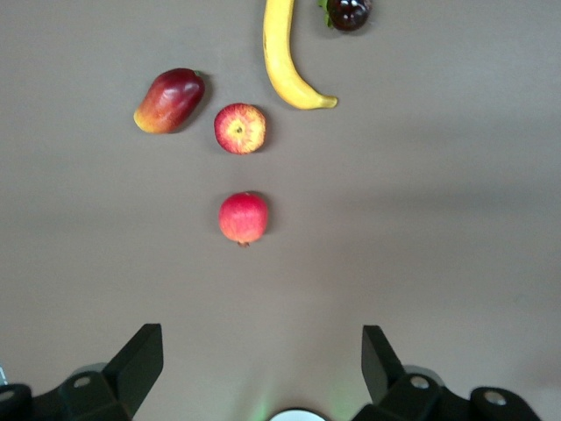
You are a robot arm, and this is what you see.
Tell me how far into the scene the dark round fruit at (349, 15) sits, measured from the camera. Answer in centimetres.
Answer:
43 cm
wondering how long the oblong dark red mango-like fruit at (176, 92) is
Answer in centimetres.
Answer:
11 cm
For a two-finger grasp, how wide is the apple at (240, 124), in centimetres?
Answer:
7 cm
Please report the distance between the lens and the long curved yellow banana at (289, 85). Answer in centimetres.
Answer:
48 cm
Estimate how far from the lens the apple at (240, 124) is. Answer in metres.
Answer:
0.48 m
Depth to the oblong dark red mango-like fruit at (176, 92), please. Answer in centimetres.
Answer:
48 cm
